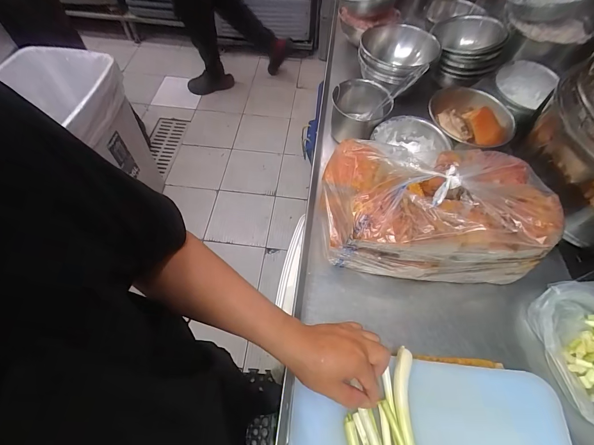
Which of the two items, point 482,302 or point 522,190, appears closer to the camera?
point 522,190

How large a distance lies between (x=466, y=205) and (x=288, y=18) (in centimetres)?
228.6

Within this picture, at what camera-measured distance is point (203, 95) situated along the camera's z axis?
2.021 metres

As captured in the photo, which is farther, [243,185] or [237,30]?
[237,30]

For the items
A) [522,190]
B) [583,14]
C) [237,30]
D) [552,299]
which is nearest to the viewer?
[522,190]

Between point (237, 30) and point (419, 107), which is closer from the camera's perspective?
point (419, 107)

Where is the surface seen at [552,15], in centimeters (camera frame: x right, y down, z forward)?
(55.6, -45.3, 67.6)

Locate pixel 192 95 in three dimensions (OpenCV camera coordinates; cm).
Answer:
(-69.9, -85.6, 208.5)

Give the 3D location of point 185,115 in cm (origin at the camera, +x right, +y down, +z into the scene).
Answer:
(-71.4, -68.9, 198.8)

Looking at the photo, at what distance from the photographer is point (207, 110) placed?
1.995 metres

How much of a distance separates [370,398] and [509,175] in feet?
1.150

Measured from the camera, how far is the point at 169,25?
2191 mm

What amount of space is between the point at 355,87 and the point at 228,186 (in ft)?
3.637

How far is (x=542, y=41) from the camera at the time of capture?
710 millimetres

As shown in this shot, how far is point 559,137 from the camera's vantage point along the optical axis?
0.491m

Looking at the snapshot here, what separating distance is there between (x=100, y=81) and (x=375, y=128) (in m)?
1.078

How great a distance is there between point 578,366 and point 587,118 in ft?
1.189

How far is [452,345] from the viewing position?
1.518ft

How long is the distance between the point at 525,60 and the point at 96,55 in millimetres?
1333

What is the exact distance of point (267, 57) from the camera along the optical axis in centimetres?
215.9

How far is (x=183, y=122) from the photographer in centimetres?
191.3

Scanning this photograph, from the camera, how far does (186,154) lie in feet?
5.962

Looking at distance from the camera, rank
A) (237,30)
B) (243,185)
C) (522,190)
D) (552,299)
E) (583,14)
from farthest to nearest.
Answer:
(237,30)
(243,185)
(583,14)
(552,299)
(522,190)
